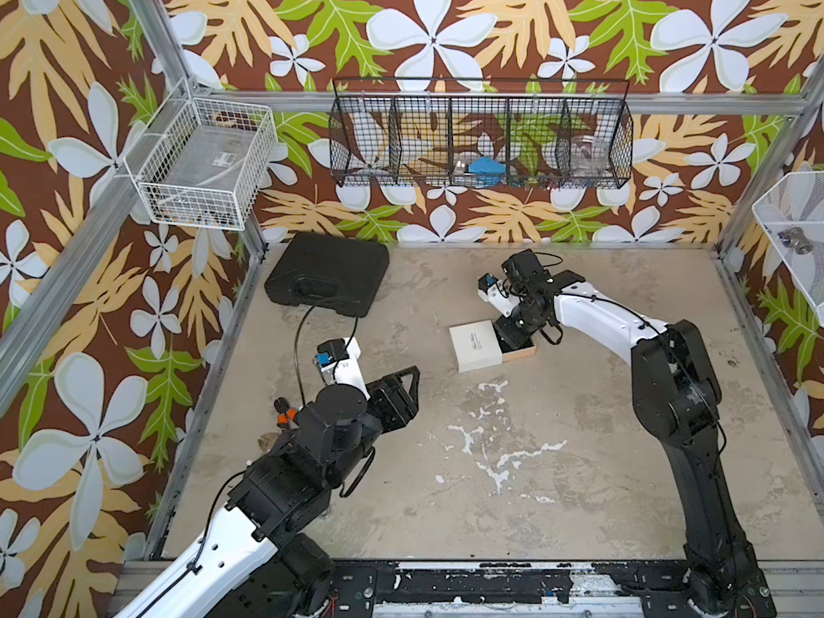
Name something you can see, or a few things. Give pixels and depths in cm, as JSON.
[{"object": "white sleeve jewelry box", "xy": [475, 344], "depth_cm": 100.7}, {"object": "black lined tan drawer", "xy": [526, 347], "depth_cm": 100.8}, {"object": "blue object in basket", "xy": [487, 170], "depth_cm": 95.6}, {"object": "black hard case", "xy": [327, 270], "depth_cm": 112.5}, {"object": "small metal object in basket", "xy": [795, 238], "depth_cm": 86.9}, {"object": "white wire basket", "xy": [202, 160], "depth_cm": 86.8}]
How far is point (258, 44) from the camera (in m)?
0.878
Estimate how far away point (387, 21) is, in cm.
84.7
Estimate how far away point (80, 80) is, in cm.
69.5
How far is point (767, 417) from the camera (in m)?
0.952
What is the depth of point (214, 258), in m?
1.073
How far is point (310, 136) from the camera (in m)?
1.027
